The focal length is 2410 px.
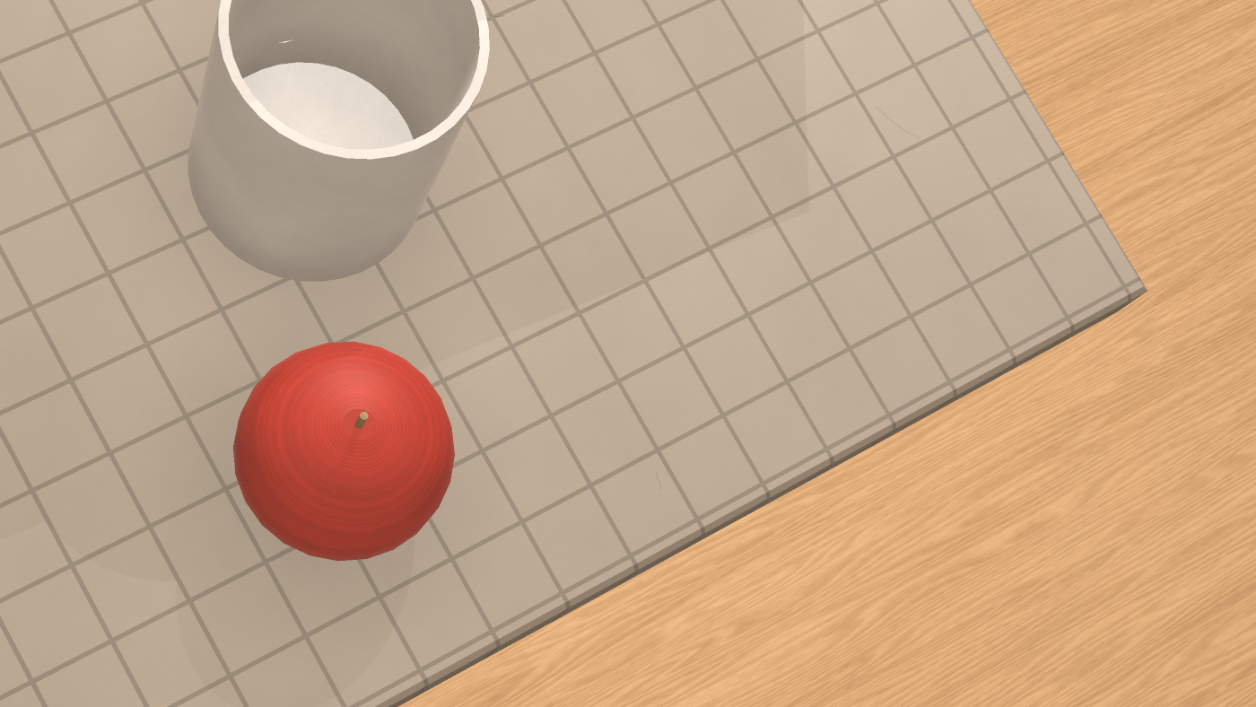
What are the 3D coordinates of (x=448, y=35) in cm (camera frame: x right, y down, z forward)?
(-5.6, -10.0, 75.6)

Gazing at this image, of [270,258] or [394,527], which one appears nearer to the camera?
[394,527]

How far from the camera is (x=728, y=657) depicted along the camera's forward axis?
1470mm

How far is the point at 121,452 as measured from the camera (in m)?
0.774

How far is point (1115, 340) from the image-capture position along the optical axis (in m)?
1.600

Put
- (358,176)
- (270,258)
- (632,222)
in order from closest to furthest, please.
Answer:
(358,176) < (270,258) < (632,222)

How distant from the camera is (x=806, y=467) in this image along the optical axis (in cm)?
83.1

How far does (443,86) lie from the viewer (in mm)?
775

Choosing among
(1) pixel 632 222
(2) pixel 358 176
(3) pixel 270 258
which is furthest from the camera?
(1) pixel 632 222

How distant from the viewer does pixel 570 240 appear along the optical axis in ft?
2.735

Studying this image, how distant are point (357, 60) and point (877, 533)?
30.46 inches

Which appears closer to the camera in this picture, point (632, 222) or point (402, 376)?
point (402, 376)

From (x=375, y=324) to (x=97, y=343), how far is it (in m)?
0.091

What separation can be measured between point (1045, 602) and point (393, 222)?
0.856 metres

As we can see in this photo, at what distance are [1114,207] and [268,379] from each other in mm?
993

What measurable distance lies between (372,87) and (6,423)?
0.169m

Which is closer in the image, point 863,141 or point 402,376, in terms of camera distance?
point 402,376

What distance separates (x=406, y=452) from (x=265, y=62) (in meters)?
0.161

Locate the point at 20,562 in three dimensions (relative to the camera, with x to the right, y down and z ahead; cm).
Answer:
(-19.0, 6.5, 75.6)

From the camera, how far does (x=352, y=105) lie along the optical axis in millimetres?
824

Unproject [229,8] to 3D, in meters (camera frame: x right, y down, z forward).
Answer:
(-0.117, -0.101, 0.705)

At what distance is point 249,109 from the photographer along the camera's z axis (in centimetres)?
70.0

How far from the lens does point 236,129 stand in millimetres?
720
